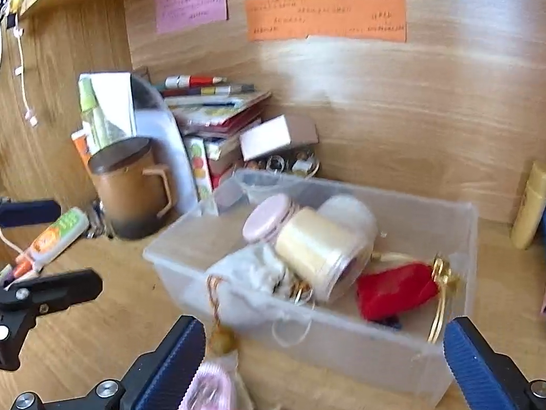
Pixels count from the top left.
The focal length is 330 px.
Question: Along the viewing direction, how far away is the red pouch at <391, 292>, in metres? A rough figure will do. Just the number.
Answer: 0.25

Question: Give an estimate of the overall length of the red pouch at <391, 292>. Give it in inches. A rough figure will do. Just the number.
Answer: 3

